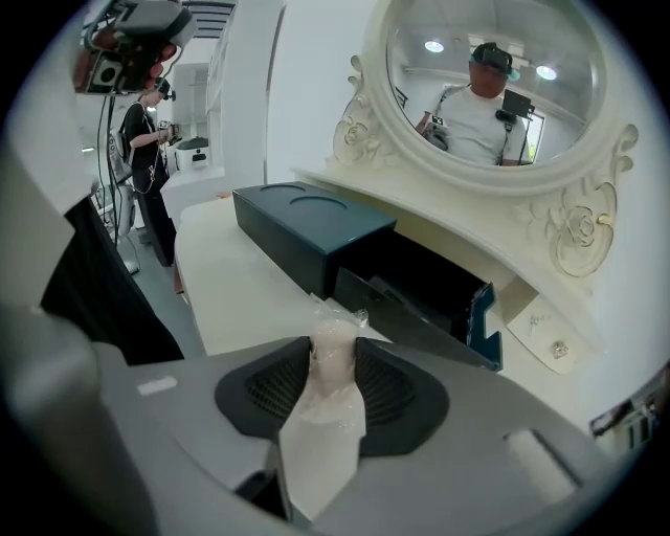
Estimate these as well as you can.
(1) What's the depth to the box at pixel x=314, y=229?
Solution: 15.5 centimeters
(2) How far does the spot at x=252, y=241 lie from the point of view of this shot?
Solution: 24.4 centimeters
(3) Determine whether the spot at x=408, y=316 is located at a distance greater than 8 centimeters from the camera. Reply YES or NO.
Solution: YES
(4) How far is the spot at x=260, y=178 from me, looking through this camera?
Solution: 87.6 centimeters
